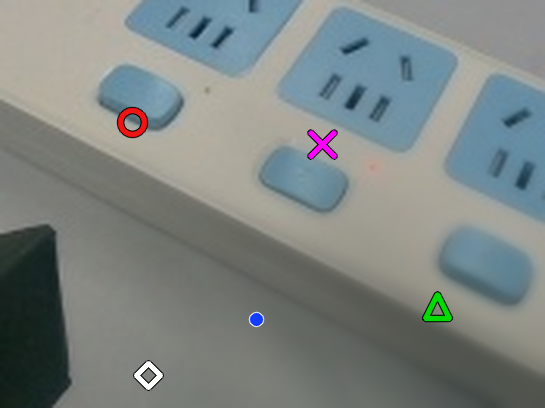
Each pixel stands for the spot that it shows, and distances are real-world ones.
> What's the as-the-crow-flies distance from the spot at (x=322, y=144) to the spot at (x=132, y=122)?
roughly 42 mm
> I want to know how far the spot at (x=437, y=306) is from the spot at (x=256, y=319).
roughly 46 mm
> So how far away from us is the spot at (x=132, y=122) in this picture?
roughly 152 mm
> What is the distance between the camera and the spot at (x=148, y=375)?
roughly 152 mm
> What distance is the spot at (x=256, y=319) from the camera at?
roughly 159 mm
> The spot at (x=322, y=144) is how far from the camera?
roughly 149 mm
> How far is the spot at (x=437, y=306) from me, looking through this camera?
roughly 131 mm
